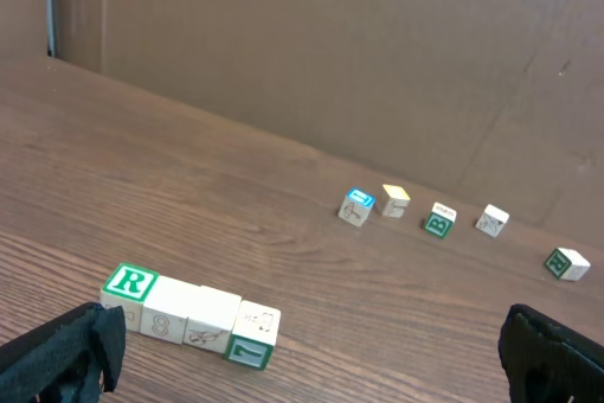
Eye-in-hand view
Could you tell me the width of the pale end cube located at (x=212, y=318) in cm? Leave out the unit.
3
If I'm looking through this camera, how far away is the pale end cube located at (x=212, y=318) in cm? Leave out the unit.
26
